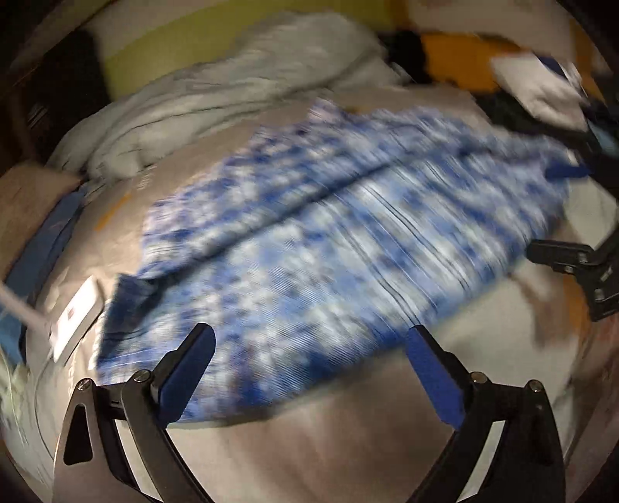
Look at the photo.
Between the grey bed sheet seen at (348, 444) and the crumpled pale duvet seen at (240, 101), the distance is 754 millimetres.
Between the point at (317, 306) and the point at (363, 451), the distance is 107 millimetres.
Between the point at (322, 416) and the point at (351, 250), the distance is 124 millimetres.
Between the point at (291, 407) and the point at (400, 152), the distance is 272 millimetres.
